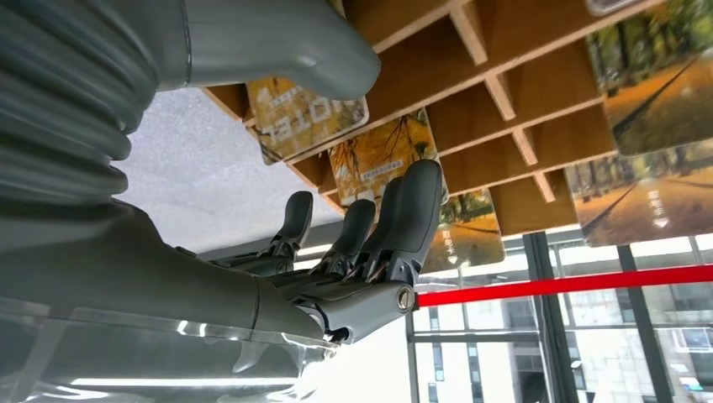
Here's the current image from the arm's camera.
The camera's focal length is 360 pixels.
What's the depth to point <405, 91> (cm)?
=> 14.3 cm
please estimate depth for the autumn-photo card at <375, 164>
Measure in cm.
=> 17.4 cm
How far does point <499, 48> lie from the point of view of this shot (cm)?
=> 11.8 cm
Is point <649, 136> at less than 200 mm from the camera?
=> yep
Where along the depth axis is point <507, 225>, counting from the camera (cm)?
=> 18.4 cm
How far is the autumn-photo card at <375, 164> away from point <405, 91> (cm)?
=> 4.1 cm
